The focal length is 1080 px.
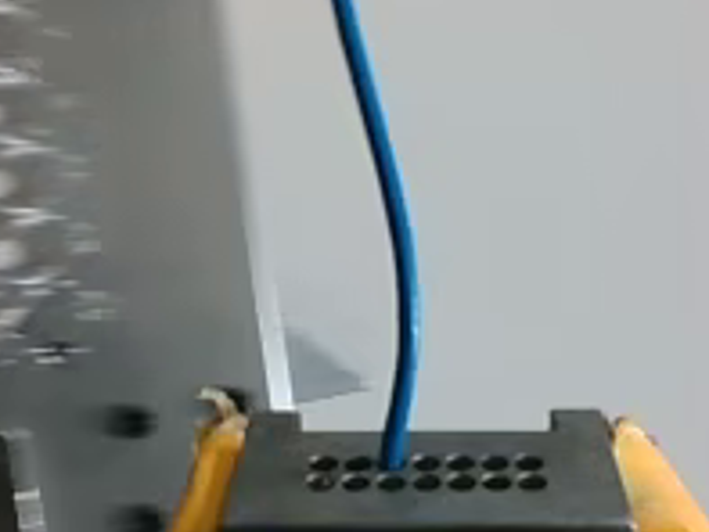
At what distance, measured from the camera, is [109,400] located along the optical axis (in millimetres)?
322

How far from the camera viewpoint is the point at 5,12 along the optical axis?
31.7 cm

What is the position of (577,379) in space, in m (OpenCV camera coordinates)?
(0.079, 0.040, 0.377)

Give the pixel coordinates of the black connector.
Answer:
[430, 494]

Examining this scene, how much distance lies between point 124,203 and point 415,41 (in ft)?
0.354

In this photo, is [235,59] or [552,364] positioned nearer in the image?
[235,59]

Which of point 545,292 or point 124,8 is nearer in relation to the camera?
point 124,8

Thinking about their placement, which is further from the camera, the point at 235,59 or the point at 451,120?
the point at 451,120

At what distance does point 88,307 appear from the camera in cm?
32.1

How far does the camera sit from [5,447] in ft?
1.022

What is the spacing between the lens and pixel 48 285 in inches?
12.53

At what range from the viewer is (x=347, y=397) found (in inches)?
13.96

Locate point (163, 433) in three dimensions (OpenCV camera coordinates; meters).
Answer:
(-0.057, 0.050, 0.325)

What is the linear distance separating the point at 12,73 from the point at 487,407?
185 millimetres

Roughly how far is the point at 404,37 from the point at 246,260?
0.296 feet

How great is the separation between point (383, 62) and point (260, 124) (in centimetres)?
4.4

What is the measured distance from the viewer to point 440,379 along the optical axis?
14.40 inches

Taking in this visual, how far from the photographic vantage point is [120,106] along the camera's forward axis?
324 millimetres
